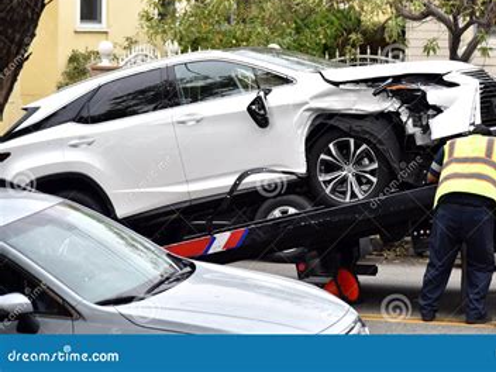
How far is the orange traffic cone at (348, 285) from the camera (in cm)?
1106.2
